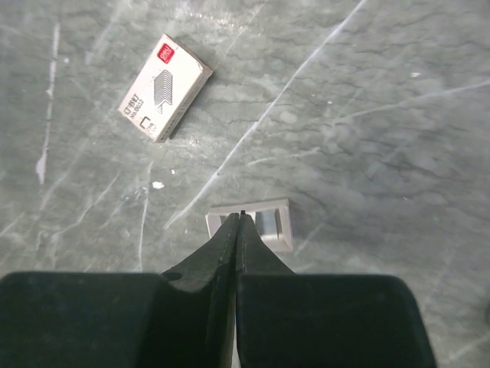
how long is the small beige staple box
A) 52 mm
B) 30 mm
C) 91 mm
A
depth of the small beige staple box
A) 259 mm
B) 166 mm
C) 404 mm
B
